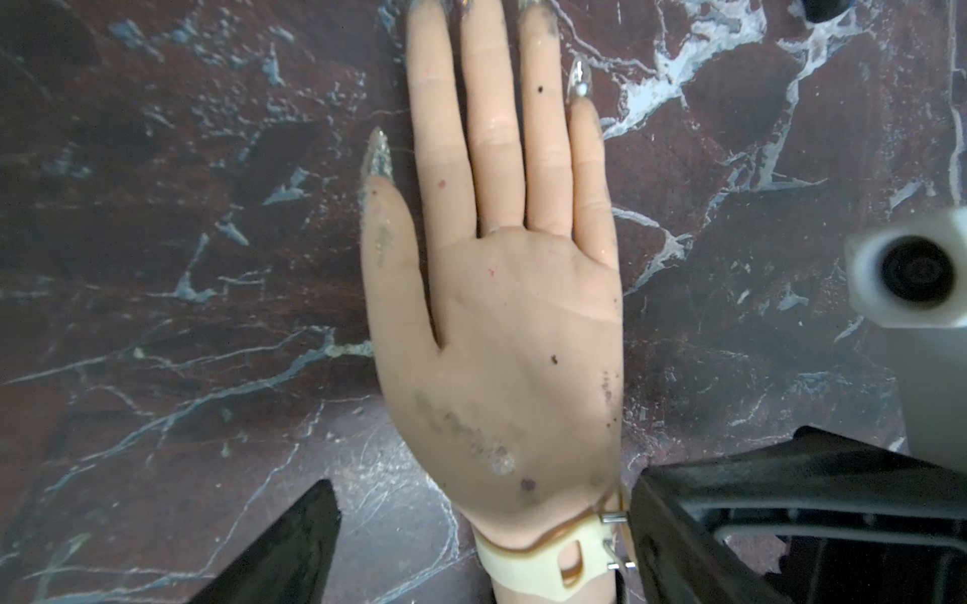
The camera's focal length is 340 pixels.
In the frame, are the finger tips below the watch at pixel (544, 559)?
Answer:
No.
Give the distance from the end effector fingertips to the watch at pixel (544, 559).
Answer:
41 millimeters.
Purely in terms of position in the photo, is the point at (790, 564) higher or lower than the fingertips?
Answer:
Lower.
